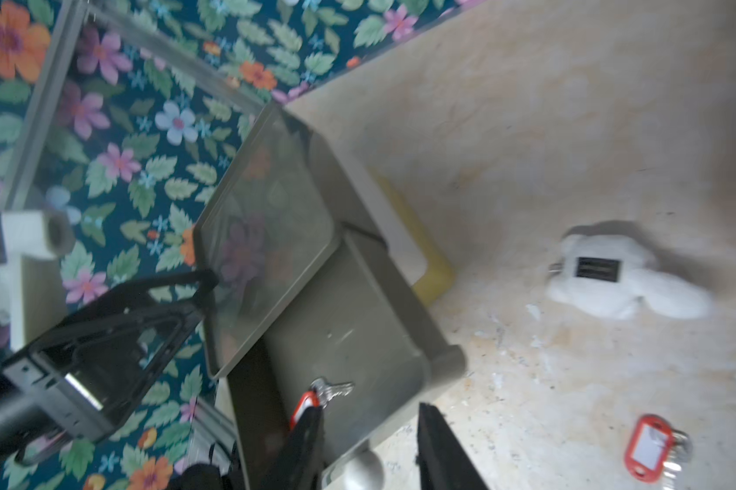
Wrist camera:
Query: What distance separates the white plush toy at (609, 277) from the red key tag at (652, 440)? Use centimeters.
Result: Around 12.8 centimeters, point to point.
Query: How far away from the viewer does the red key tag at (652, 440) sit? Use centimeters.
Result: It's 23.8 centimeters away.
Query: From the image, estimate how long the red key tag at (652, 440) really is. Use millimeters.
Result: Roughly 51 millimeters at its longest.
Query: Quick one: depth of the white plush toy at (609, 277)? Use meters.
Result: Approximately 0.244 meters.
